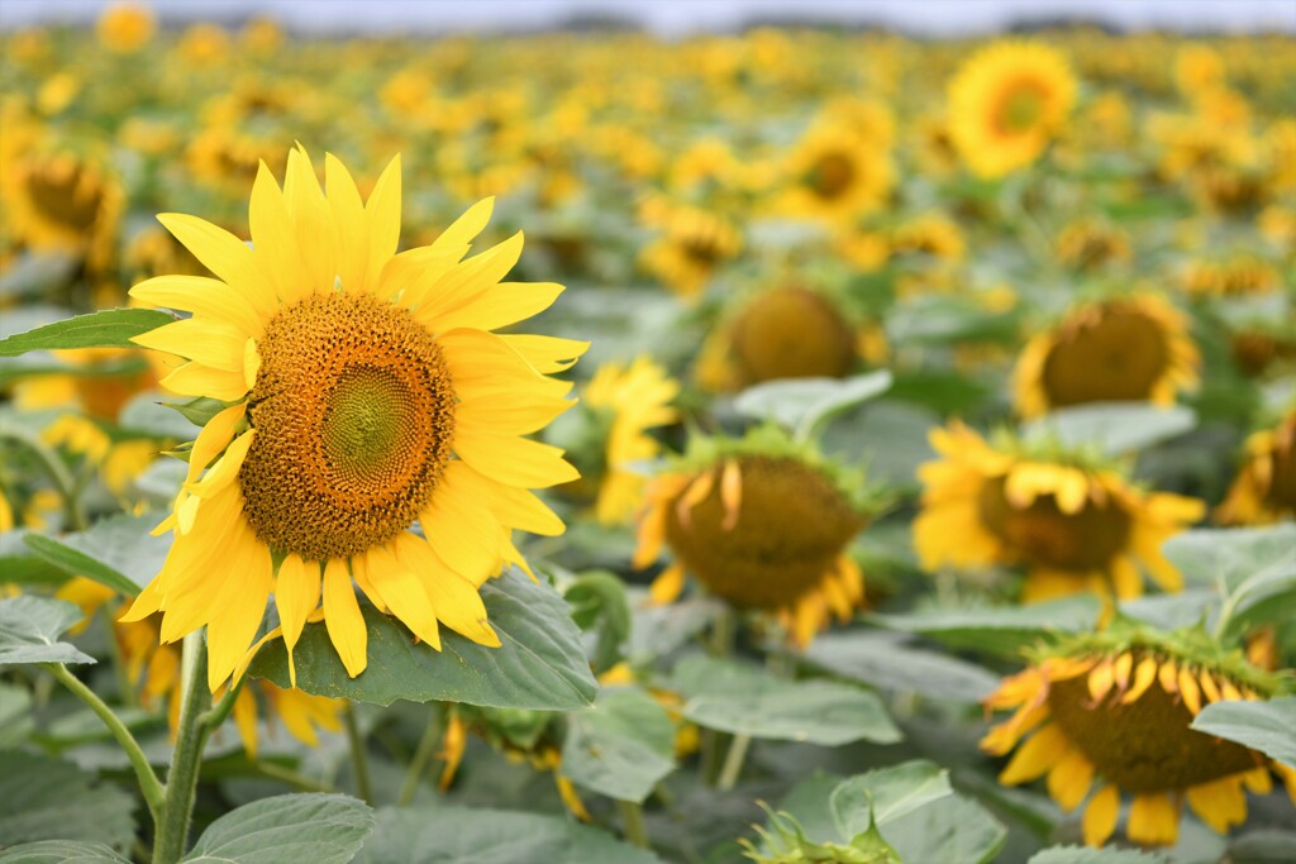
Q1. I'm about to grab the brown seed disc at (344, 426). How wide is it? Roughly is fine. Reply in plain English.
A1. Probably around 11 cm.

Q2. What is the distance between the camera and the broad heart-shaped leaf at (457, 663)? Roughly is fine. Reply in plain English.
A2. 79 cm from the camera.

